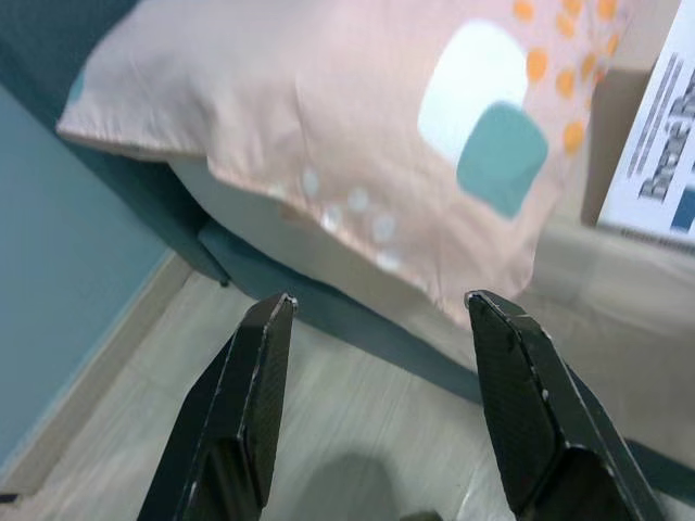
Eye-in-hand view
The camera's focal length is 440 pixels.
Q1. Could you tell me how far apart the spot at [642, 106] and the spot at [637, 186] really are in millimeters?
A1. 50 mm

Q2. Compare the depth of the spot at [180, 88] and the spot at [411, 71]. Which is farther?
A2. the spot at [180, 88]

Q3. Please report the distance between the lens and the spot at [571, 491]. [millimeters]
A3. 69 mm

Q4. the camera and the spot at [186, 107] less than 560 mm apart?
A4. yep

